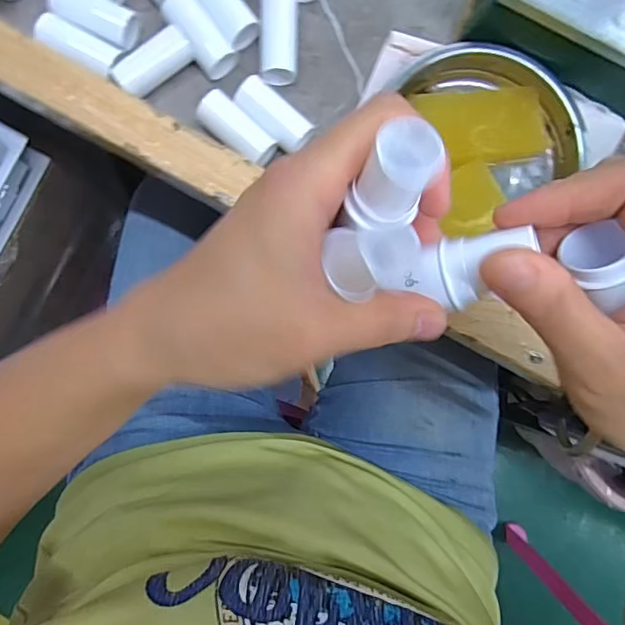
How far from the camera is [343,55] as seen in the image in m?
0.316

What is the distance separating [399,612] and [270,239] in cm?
20.3

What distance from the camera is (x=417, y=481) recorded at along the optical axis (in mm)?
400

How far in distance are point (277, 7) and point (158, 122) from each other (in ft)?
0.321

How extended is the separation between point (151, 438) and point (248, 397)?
90mm

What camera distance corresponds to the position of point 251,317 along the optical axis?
160mm

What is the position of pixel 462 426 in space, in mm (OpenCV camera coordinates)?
(121, 94, 414)

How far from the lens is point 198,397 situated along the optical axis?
0.419 m

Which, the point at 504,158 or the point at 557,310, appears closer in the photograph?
the point at 557,310

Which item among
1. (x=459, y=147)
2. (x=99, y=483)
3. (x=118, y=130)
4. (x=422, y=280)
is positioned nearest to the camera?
(x=422, y=280)

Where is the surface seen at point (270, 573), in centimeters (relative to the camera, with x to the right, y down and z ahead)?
(-2.1, 13.1, 24.5)

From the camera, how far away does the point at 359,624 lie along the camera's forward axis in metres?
0.230

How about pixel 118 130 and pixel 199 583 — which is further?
pixel 118 130

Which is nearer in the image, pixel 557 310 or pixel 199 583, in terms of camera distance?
pixel 557 310

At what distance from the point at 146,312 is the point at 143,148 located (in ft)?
0.469

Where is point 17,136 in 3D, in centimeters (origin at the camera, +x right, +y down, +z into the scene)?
(-25.1, -14.9, 41.9)

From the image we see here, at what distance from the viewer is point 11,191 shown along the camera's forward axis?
1.503ft

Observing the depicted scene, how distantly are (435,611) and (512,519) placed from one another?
78.4cm

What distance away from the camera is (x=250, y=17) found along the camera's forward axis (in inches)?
11.57

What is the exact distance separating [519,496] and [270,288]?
99.1 cm

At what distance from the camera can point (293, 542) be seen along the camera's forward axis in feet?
0.964

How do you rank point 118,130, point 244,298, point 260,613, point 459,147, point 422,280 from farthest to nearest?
point 459,147 > point 118,130 > point 260,613 > point 422,280 > point 244,298

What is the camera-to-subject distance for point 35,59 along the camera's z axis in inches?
10.69
